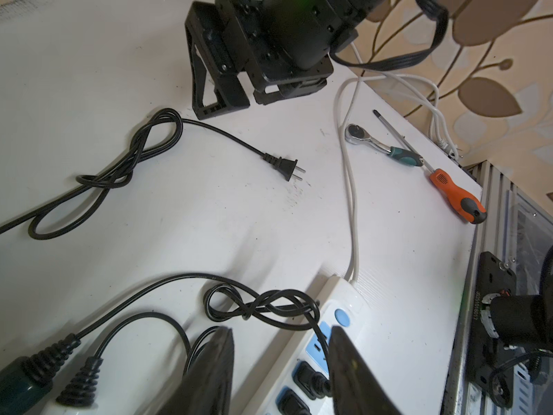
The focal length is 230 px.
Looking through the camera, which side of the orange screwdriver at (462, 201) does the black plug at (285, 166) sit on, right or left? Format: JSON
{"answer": "left"}

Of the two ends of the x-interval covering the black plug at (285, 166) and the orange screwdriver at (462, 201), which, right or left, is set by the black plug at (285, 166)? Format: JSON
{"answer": "left"}

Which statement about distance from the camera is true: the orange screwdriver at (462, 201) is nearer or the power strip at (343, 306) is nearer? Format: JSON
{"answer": "the power strip is nearer"}

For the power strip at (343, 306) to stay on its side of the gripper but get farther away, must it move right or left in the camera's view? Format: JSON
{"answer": "right"}

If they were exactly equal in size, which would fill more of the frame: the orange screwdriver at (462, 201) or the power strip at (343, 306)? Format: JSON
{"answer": "the power strip"}

